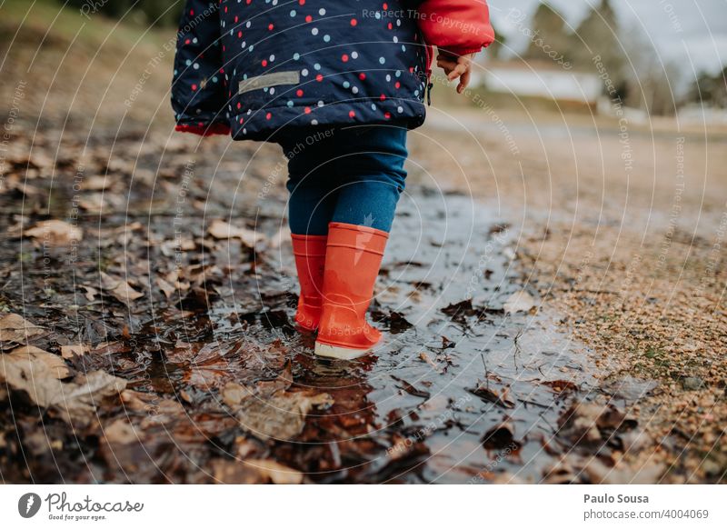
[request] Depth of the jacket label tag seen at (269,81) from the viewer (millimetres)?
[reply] 1055mm.
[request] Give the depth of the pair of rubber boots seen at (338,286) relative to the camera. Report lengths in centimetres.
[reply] 111.6cm.
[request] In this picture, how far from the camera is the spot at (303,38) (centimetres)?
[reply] 104.0cm.
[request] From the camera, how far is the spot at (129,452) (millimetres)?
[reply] 909mm.
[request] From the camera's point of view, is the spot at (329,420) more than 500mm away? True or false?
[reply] True.
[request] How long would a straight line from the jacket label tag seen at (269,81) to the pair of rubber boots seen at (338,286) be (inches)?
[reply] 11.4in.
